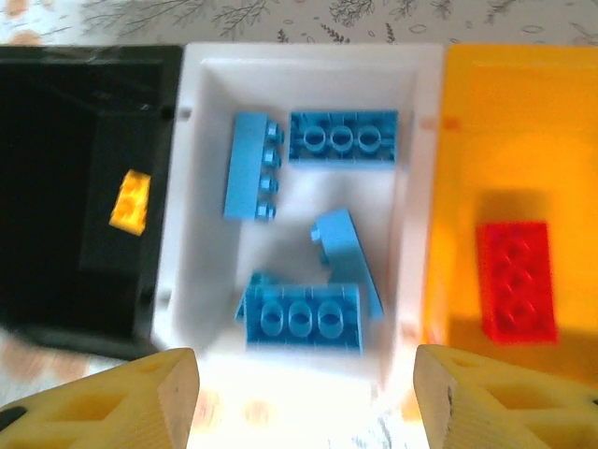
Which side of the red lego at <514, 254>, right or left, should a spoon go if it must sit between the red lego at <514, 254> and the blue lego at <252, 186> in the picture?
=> left
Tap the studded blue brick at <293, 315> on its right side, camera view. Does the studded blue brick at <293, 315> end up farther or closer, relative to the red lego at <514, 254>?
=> farther
